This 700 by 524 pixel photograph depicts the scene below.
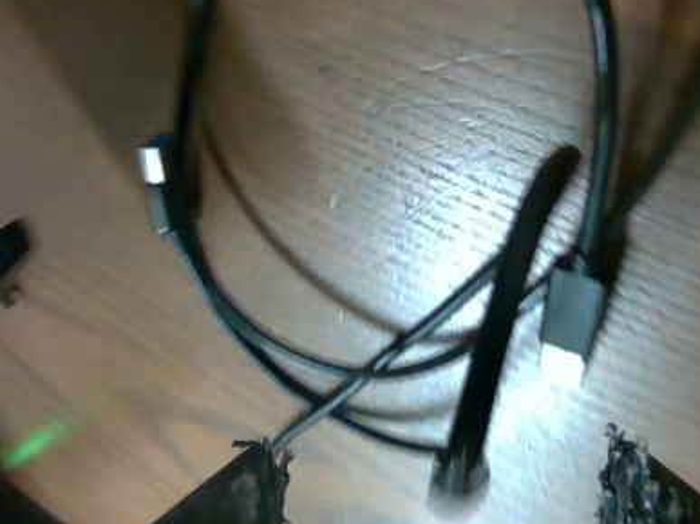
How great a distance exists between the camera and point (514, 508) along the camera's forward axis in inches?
7.58

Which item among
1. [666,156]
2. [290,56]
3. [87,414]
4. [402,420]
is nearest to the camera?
[666,156]

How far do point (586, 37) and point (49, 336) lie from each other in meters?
0.273

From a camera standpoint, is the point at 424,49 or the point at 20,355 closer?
the point at 424,49

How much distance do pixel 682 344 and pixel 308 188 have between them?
4.52 inches

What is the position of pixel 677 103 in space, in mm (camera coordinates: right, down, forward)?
(71, -35, 121)

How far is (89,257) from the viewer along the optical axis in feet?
0.837

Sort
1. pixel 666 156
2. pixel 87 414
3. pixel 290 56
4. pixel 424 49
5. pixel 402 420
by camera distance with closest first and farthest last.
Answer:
pixel 666 156
pixel 424 49
pixel 290 56
pixel 402 420
pixel 87 414

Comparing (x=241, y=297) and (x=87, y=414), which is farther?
(x=87, y=414)

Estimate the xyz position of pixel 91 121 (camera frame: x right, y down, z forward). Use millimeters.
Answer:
(-89, -49, 220)

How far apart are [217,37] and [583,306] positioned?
0.127 meters

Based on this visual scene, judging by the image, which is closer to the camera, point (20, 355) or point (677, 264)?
point (677, 264)

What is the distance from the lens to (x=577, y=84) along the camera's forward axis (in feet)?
0.428

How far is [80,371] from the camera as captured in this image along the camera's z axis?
29.8 cm

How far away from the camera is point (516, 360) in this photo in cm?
16.8

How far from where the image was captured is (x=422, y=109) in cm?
15.3

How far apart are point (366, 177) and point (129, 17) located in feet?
0.296

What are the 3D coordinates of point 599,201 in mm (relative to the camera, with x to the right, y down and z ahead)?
(60, -15, 134)

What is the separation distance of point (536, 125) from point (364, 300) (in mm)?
79

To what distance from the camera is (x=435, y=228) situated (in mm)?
165

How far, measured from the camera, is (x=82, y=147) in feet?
0.750

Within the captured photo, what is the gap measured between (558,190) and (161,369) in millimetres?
190

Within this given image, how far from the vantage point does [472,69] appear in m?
0.142
